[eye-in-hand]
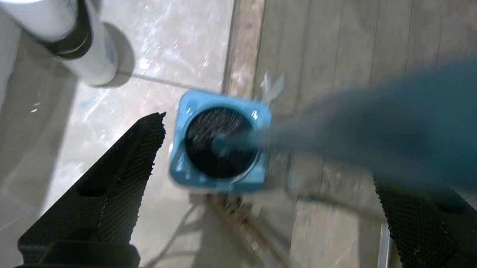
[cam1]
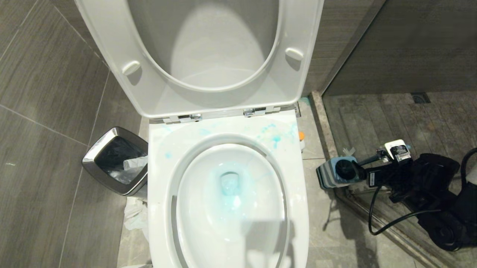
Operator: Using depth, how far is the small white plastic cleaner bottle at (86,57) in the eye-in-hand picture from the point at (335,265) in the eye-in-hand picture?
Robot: 499 millimeters
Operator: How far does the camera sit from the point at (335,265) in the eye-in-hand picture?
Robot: 459 millimeters
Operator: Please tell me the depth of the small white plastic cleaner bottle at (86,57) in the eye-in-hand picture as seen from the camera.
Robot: 294 millimeters
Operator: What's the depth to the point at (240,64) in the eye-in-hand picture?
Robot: 409 millimeters
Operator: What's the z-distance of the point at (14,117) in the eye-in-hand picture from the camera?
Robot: 372 millimeters
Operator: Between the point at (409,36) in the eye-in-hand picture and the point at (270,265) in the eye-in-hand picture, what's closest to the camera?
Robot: the point at (270,265) in the eye-in-hand picture
